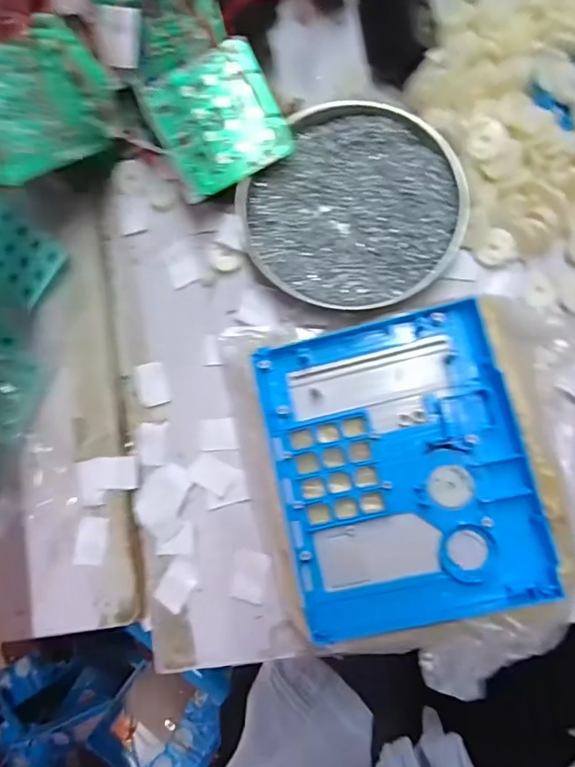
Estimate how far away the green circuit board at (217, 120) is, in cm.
31.5
